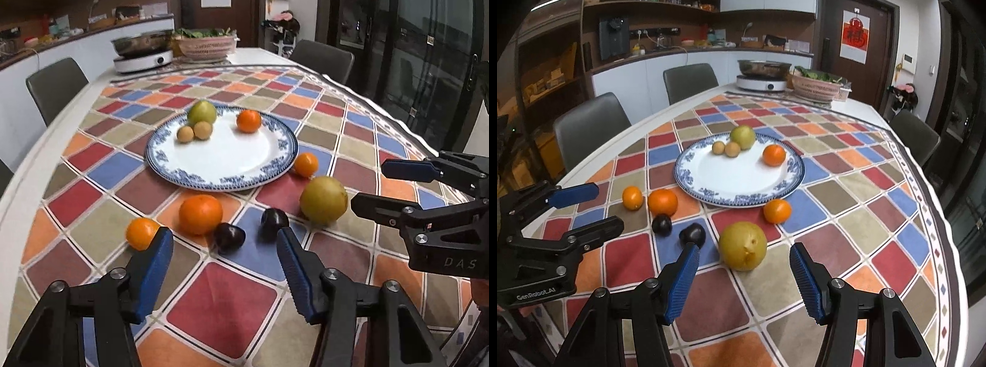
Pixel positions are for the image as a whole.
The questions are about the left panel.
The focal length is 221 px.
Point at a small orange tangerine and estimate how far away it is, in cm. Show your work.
Pixel: (249, 120)
Endpoints: (236, 120), (261, 123)
Span in pixels = sqrt((261 - 236)^2 + (123 - 120)^2) = 25 px
Physical span: about 4.1 cm
Depth = focal length * physical span / span in pixels = 221 * 4.1 / 25 = 36.2 cm
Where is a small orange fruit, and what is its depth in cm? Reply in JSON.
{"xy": [305, 165], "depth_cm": 25.9}
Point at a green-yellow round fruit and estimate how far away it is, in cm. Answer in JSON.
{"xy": [202, 113], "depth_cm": 33.4}
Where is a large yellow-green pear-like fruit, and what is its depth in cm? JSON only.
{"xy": [323, 199], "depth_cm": 19.1}
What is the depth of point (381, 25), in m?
1.014
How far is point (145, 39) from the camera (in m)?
0.655
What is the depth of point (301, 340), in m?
0.128
